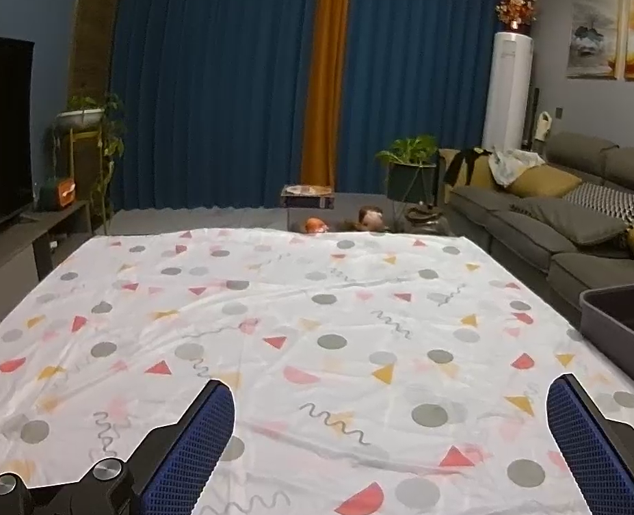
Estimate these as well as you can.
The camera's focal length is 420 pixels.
Could you estimate how much farther pixel 361,88 is from the camera than the patterned white tablecloth at 328,350? 9.2 ft
Estimate the distance that separates the patterned white tablecloth at 328,350 and pixel 361,88. 10.5 ft
What depth would a depth sensor at the camera report for pixel 169,201? 11.1 ft
What's the range from the camera to pixel 199,14? 9.5 ft
Camera distance of pixel 630,9? 6.1 ft
How far off is pixel 169,201 from pixel 199,14? 5.2 ft
From the camera's point of view, how much farther is pixel 549,104 than pixel 172,371? 8.5 ft
What distance is pixel 259,323 from the camera at? 1.6 ft
